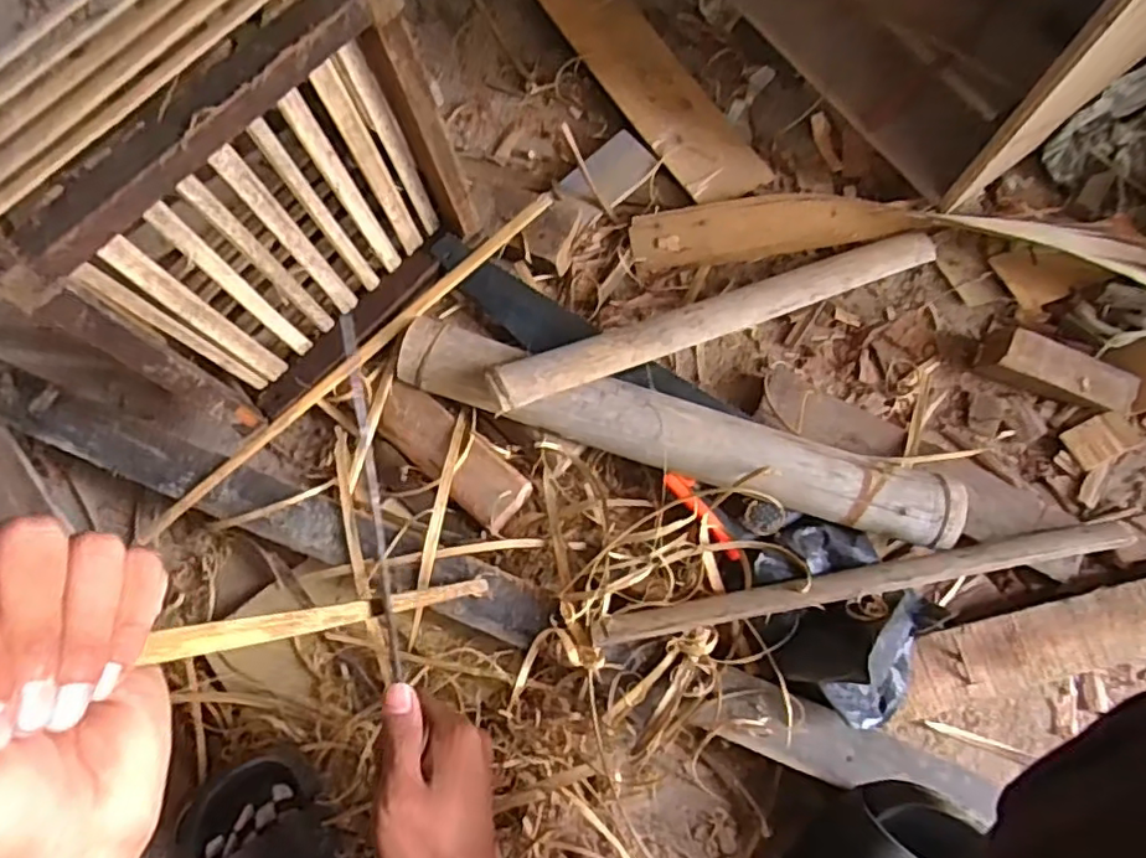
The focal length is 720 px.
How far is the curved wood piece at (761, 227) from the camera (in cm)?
75.1
